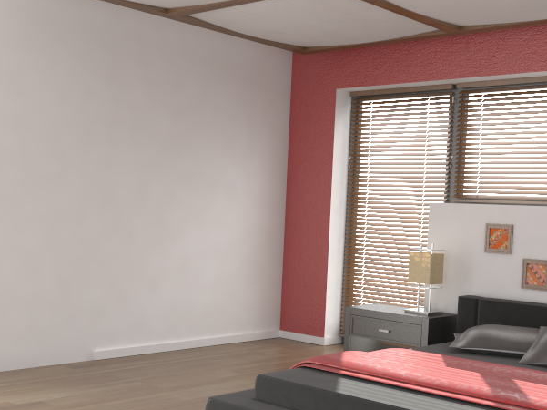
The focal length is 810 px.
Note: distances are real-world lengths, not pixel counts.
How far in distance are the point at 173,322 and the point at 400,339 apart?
1732mm

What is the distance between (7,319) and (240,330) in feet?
6.86

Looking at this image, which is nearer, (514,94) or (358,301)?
(514,94)

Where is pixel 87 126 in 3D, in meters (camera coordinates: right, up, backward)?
(-1.25, 0.53, -5.49)

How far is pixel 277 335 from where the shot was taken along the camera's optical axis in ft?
22.6

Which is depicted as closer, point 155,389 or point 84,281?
point 155,389

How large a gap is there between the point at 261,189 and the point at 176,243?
1006 millimetres

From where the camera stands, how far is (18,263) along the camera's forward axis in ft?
16.8

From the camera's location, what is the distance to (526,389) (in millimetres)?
3474

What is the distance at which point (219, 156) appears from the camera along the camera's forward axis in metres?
6.38

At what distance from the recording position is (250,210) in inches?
262

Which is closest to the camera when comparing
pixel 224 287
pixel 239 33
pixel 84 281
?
pixel 84 281

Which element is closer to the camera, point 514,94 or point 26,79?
point 26,79

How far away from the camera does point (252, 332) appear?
6.70m

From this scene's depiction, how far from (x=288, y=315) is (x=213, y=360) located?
1287 millimetres

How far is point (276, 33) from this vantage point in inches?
226

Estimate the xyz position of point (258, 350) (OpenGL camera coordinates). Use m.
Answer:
(-0.11, -1.13, -6.23)

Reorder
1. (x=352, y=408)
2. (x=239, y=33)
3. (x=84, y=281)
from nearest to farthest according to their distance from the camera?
(x=352, y=408) < (x=84, y=281) < (x=239, y=33)

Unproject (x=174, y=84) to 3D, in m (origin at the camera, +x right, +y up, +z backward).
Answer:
(-0.73, 0.89, -6.03)

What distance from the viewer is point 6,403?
4.27m

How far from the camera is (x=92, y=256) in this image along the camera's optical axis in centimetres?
554

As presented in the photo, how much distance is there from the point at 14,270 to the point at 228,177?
1963 millimetres

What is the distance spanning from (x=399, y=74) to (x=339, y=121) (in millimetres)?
693
